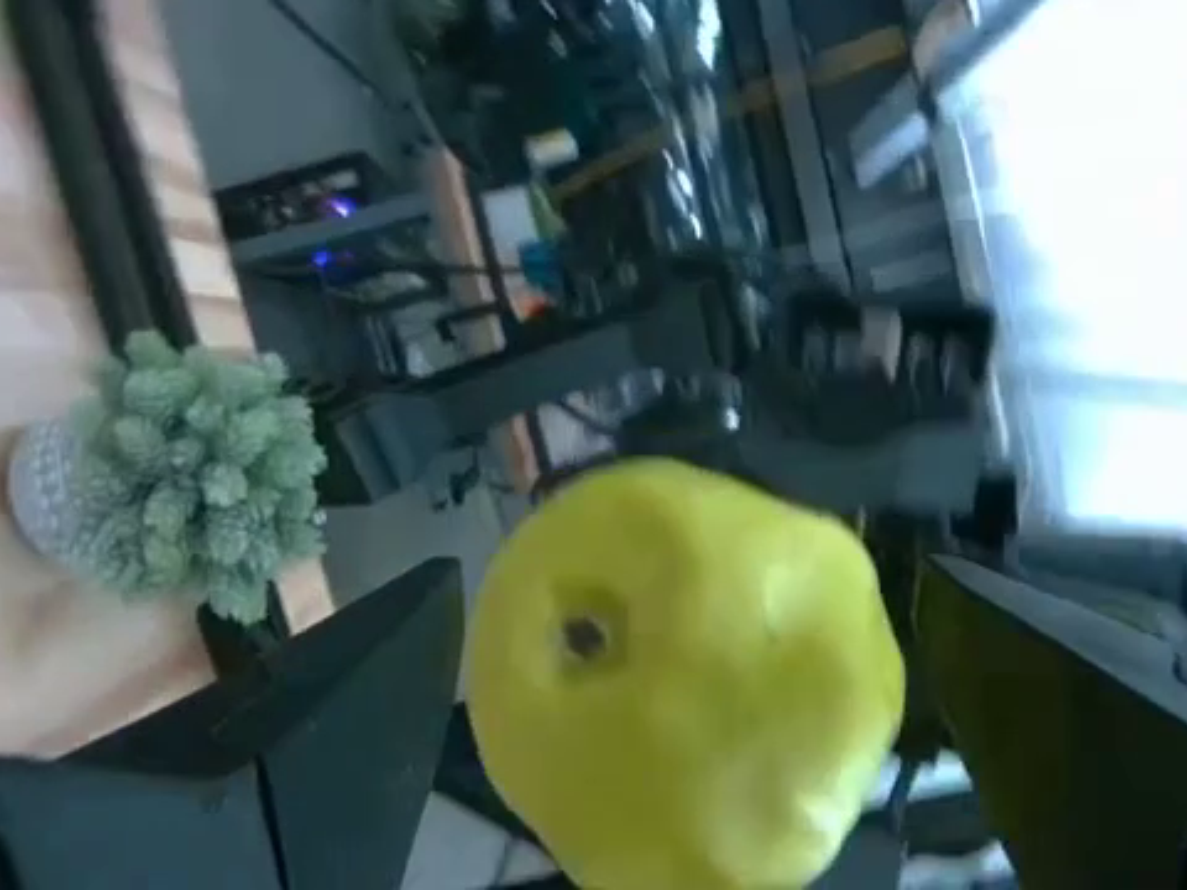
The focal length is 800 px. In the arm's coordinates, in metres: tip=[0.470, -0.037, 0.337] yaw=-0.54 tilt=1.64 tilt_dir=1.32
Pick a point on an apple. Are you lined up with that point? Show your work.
Apple: at (686, 666)
Where the gripper would land, going straight down: (547, 629)
Error right in the picture: about 0.006 m
Error up in the picture: about -0.012 m
Picture right, in the arm's axes = (cos(yaw), sin(yaw)) = (cos(-0.54), sin(-0.54)) = (0.858, -0.514)
Picture up, in the arm's axes = (-sin(yaw), cos(yaw)) = (0.514, 0.858)
Move = error right * picture right + error up * picture up = 0.006 * (0.858, -0.514) + (-0.012) * (0.514, 0.858) = (-0.001, -0.013) m
New position = tip + move = (0.470, -0.037) + (-0.001, -0.013) = (0.469, -0.050) m
Distance to move = sqrt((-0.001)^2 + (-0.013)^2) = 0.013 m
Lined up (within 0.02 m)? 0.013 < 0.02, so yes
